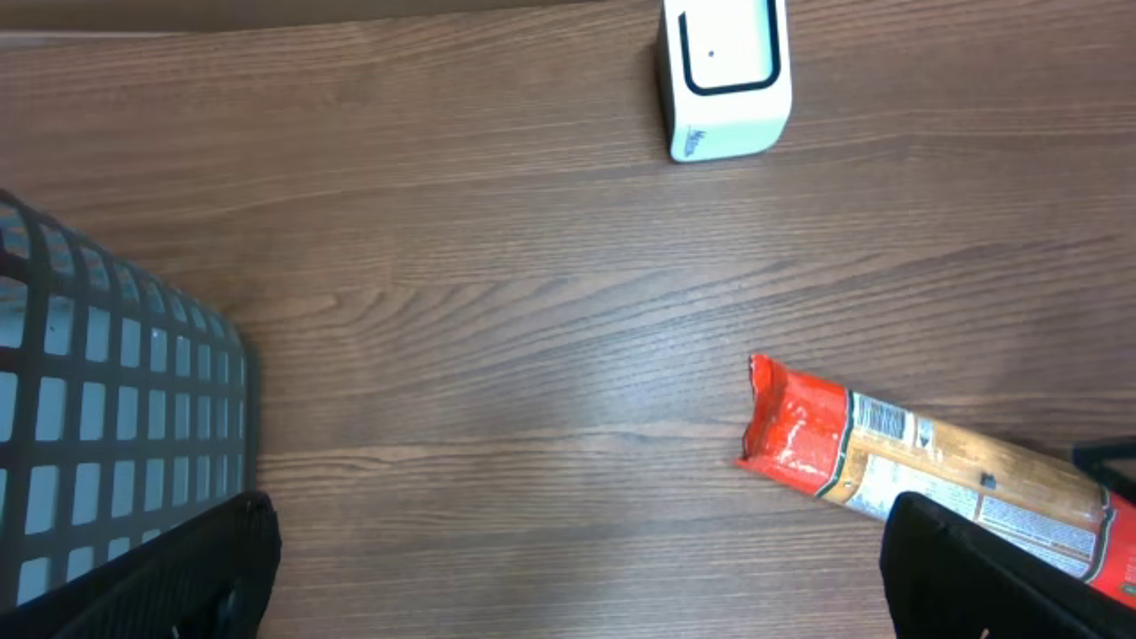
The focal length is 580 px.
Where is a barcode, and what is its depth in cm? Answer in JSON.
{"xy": [881, 418], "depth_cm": 41.5}
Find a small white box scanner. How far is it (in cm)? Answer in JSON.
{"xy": [723, 36], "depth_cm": 42.5}
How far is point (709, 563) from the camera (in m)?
0.425
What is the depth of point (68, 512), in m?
0.243
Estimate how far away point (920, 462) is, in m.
0.405
